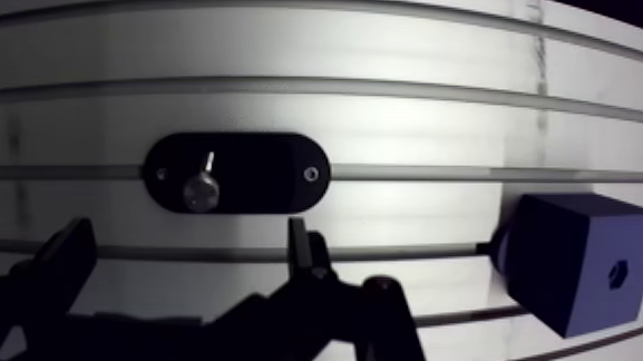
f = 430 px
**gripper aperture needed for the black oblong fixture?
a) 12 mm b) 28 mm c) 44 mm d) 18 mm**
c

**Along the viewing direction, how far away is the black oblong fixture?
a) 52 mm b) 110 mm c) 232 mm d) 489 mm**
c

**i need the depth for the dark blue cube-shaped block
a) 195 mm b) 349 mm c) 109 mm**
a

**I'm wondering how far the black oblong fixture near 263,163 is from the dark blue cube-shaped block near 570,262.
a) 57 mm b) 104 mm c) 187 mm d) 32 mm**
c

